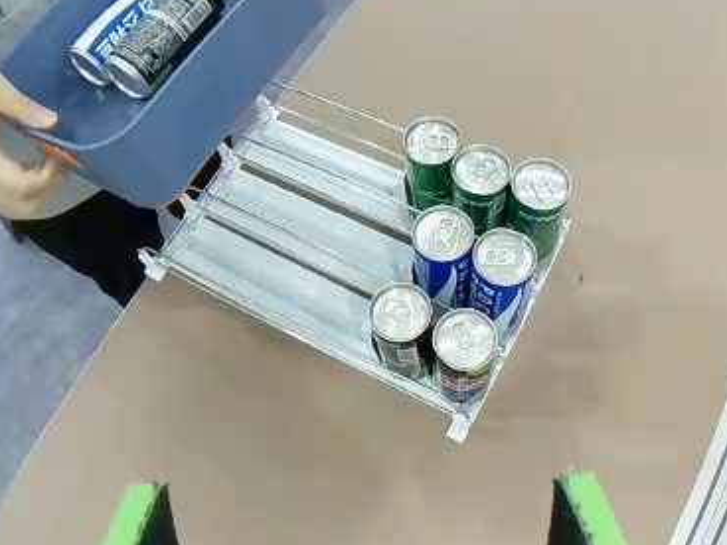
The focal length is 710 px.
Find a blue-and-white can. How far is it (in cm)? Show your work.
Position in the image: (504, 259)
Endpoints: (474, 269), (528, 287)
Apparent size = √((528 − 474)² + (287 − 269)²) = 57 px
Physical size ≈ 4.7 cm
Depth = focal length × physical size ÷ apparent size = 710 × 4.7 ÷ 57 = 58.5 cm
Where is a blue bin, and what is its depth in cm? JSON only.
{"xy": [135, 147], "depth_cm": 46.9}
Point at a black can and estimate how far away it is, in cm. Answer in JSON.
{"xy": [188, 8], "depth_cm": 57.2}
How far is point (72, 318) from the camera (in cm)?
173.8
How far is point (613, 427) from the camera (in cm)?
63.3
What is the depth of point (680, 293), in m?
0.68
